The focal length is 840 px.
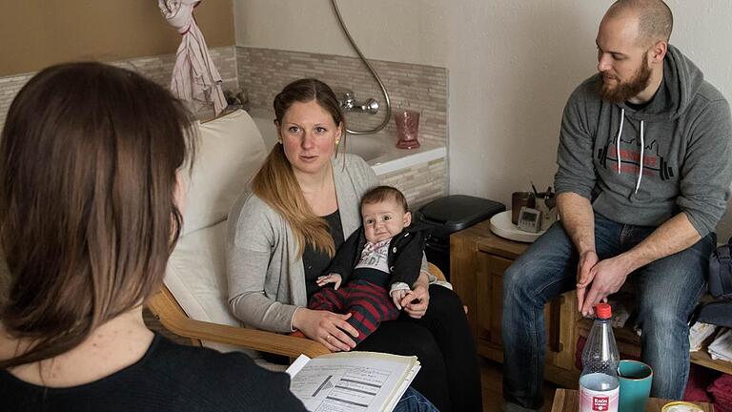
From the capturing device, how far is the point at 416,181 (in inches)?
126

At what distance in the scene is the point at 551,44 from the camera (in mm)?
2828

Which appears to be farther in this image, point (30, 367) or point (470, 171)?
point (470, 171)

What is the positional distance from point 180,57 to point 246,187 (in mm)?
1347

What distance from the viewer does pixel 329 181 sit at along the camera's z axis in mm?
2324

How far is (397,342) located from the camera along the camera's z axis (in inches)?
81.2

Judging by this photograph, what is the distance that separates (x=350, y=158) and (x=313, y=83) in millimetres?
283

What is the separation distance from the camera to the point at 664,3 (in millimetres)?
2334

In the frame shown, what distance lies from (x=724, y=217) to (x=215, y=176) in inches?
60.2

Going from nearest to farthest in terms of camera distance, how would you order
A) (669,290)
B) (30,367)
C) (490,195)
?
(30,367), (669,290), (490,195)

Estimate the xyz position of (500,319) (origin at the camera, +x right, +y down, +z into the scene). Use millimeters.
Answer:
(445, 373, 2760)

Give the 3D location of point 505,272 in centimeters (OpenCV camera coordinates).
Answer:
(41, 20, 248)

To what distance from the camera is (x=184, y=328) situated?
6.77 ft

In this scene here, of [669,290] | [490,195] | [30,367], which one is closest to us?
[30,367]

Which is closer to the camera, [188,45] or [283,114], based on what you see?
[283,114]

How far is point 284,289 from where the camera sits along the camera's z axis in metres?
2.21

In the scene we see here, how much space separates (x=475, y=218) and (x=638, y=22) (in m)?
0.96

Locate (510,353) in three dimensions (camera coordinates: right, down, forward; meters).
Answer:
(0.43, 0.44, 2.49)

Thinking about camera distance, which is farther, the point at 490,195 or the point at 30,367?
the point at 490,195

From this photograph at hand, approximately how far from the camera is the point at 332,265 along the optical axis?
2.28 m

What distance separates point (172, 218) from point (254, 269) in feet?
3.61

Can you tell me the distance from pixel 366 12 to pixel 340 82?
0.34 meters

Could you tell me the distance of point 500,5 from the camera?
2932 mm
